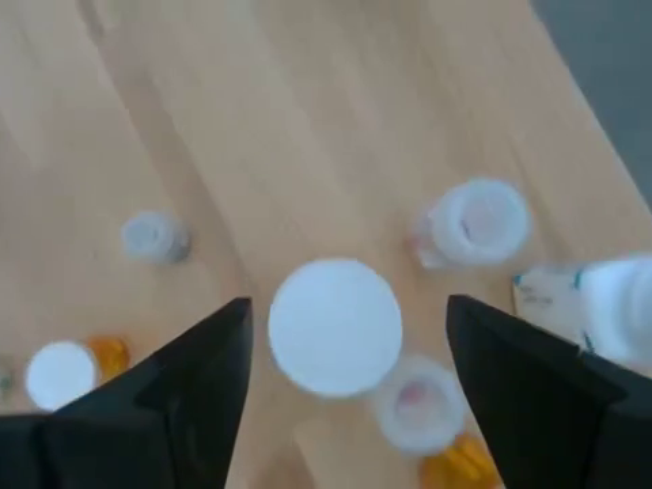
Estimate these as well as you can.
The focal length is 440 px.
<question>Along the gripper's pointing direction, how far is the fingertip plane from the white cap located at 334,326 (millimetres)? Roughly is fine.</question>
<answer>roughly 16 mm</answer>
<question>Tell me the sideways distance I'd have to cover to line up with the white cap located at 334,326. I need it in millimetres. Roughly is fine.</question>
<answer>4 mm to the left</answer>
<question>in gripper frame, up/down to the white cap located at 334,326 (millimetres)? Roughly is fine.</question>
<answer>12 mm down</answer>
